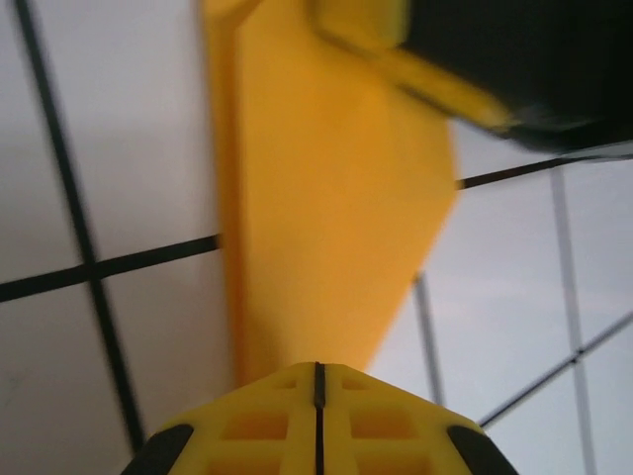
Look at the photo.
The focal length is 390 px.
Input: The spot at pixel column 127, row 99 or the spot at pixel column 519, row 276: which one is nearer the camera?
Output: the spot at pixel column 127, row 99
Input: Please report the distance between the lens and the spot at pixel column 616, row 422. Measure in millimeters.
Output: 223 millimeters
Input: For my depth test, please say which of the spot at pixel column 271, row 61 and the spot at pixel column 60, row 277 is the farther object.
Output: the spot at pixel column 271, row 61
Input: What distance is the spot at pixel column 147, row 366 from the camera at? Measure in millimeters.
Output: 97 millimeters
